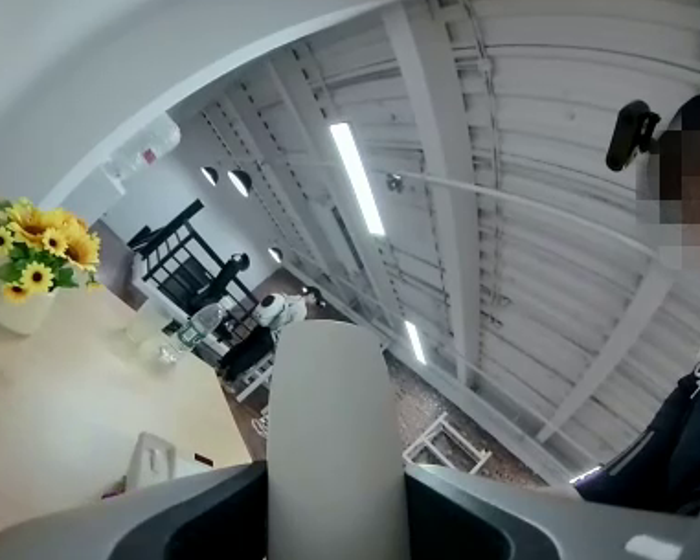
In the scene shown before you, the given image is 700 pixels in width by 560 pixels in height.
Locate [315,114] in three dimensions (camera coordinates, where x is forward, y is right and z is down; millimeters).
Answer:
(3301, -404, -2074)

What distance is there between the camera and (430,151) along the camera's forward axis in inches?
81.65

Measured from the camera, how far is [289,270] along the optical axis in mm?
5880

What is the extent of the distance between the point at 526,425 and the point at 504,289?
273.5 cm

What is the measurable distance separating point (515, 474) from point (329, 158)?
5654mm

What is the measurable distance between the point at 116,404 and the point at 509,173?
255.3cm

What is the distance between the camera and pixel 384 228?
9.747ft

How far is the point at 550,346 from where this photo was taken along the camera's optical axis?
2.684m

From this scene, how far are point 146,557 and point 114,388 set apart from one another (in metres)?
0.502

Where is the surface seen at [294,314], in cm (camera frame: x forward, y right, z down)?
(323.3, -65.6, 40.6)

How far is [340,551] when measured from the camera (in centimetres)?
6.7

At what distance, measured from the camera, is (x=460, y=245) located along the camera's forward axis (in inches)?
102.54

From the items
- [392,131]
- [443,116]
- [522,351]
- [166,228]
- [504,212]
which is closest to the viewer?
[443,116]

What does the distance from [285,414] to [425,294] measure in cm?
442.2

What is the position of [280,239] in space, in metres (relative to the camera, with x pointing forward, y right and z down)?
(5.839, -1.467, -0.884)

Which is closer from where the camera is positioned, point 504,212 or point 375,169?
point 504,212

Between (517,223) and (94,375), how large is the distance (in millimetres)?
2736

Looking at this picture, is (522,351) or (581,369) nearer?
(581,369)

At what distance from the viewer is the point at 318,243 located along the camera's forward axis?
17.980ft

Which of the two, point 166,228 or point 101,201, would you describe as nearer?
point 101,201

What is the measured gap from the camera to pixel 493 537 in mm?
49

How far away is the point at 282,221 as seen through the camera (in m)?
5.637

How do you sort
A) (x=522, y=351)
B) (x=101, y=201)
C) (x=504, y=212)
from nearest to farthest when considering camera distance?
1. (x=101, y=201)
2. (x=504, y=212)
3. (x=522, y=351)
